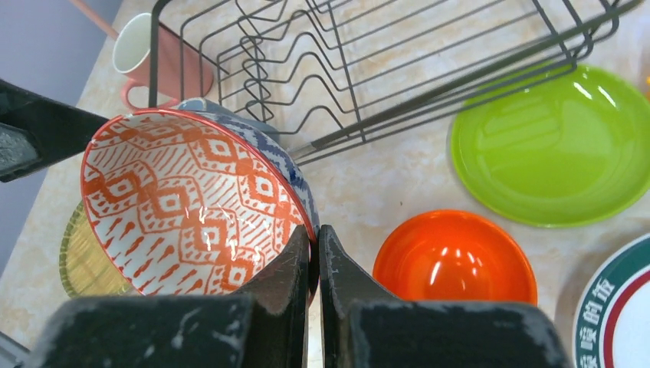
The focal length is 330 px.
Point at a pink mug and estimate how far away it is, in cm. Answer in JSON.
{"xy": [132, 50], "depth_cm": 42.3}
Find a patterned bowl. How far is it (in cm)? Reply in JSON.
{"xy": [195, 210], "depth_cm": 17.8}
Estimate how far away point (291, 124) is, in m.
0.405
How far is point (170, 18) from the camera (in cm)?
57.8
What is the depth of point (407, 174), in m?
0.332
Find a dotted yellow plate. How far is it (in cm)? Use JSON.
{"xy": [91, 277], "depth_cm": 44.0}
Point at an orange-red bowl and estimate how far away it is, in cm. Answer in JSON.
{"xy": [450, 258], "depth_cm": 26.6}
